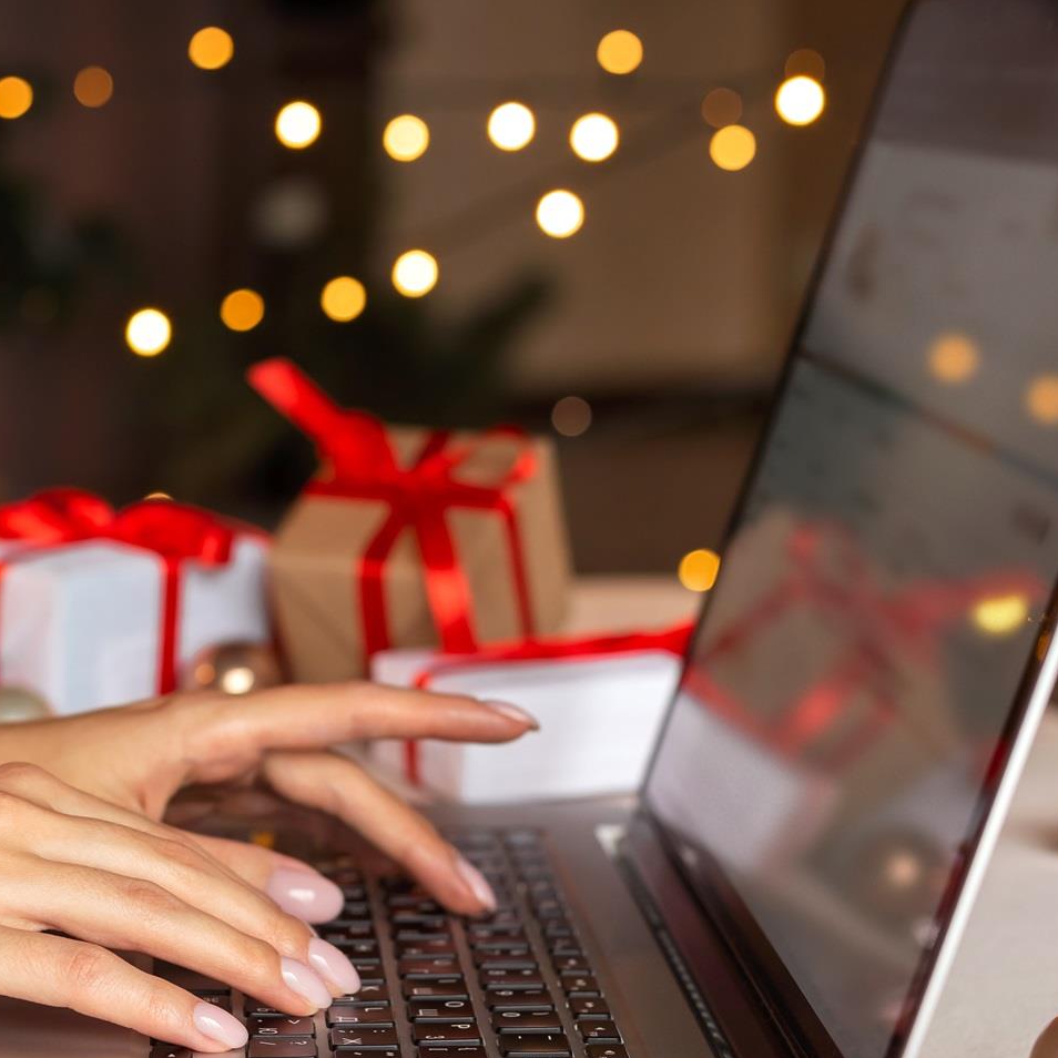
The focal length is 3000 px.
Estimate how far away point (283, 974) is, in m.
0.68
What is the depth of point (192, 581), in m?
0.98
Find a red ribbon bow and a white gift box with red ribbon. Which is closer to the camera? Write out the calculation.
Red ribbon bow: at (403, 502), depth ≈ 98.1 cm
White gift box with red ribbon: at (565, 706), depth ≈ 88.6 cm
Depths: 88.6 < 98.1
Answer: white gift box with red ribbon
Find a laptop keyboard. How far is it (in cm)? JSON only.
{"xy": [427, 1017], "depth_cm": 68.2}
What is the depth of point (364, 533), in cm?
98.2
